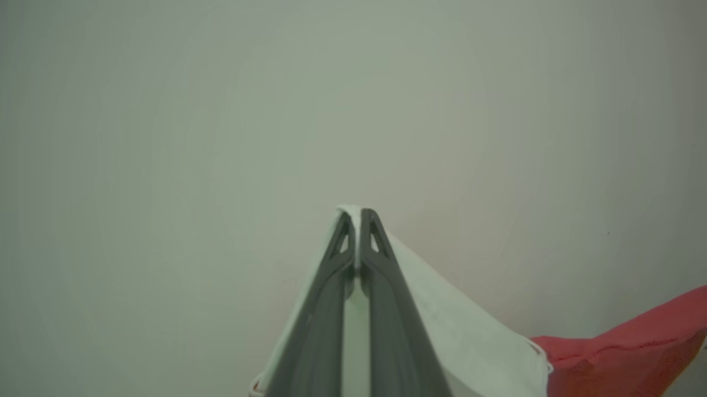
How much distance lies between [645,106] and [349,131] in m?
0.717

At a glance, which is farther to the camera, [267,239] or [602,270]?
[602,270]

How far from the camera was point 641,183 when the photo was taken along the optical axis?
56.3 centimetres

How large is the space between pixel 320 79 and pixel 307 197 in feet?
0.436

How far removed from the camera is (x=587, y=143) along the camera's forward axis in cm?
50.3

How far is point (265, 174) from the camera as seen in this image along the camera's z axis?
0.922 ft

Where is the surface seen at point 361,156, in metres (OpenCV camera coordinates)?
(0.010, -0.064, 0.315)

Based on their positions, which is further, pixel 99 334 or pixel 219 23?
pixel 219 23

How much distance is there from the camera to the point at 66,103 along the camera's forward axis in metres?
0.230

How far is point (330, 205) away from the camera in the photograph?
1.006 feet

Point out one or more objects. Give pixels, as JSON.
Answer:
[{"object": "garment", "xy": [459, 331]}]

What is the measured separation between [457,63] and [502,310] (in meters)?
0.379

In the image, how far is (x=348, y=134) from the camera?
0.309 metres

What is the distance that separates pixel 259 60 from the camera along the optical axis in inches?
10.80

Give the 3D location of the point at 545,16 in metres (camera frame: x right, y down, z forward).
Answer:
(0.339, -0.343, 0.445)

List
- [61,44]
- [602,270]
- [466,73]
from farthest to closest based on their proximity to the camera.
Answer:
[602,270] > [466,73] > [61,44]

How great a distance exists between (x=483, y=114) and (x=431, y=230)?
0.202 metres

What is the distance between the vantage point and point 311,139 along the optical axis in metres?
0.295
